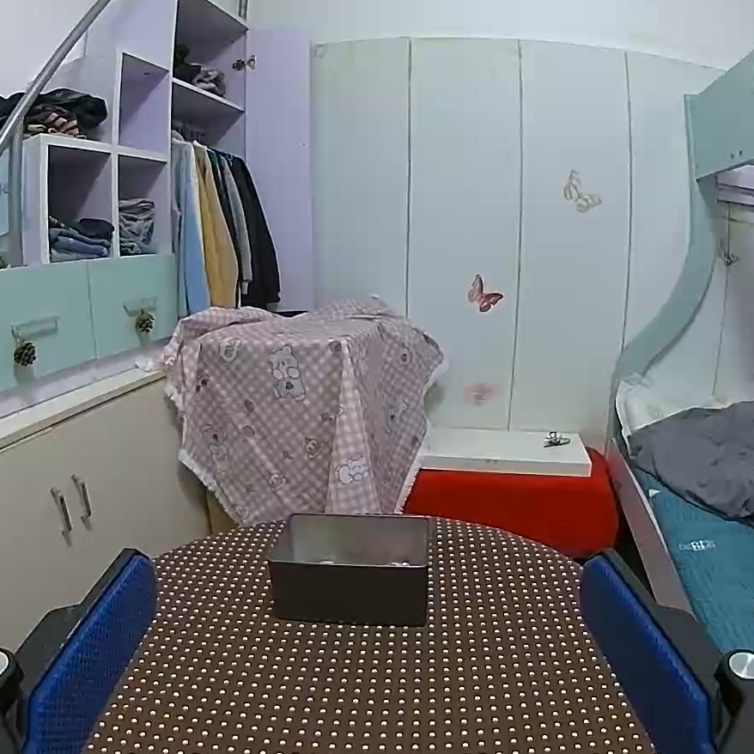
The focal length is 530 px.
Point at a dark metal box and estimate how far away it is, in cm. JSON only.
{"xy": [350, 570], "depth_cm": 43.8}
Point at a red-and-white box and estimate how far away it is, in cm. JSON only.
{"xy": [505, 483], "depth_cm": 158.4}
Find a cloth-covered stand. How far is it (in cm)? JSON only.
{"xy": [300, 406], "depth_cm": 125.3}
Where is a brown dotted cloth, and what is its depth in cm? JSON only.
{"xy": [368, 748], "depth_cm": 31.7}
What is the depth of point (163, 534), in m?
1.26
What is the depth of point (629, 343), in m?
1.70
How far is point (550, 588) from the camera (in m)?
0.49
